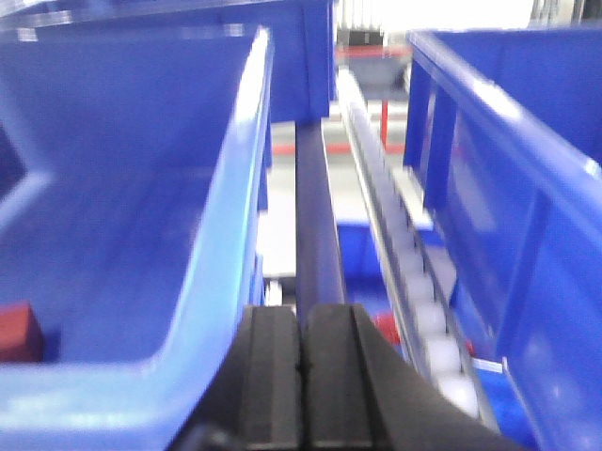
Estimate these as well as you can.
**Give me the depth of the spot at pixel 269,432. Tell me briefly.**
7.1 cm.

**What is the distance between the camera and the spot at pixel 183,105? Answer in a sentence.**
I'd say 53.0 cm.

**How far away from the viewer does the spot at pixel 246,268 sit? Tell me briefly.**
Close to 15.9 cm.

**At what distance from the camera does the spot at pixel 302,257 appear? Tell me briefly.**
Approximately 39.3 cm.

**How far into the scene is the spot at pixel 538,232, counting from the camera? Tell me briefly.**
25.5 cm.

**Depth-wise, which is further back, the spot at pixel 546,358 or the spot at pixel 308,101? Answer in a sentence.**
It would be the spot at pixel 308,101.

**How far would I have to move to get from the spot at pixel 183,105 to the spot at pixel 546,358 in a straight line? Answer in a sentence.**
My estimate is 42.9 cm.

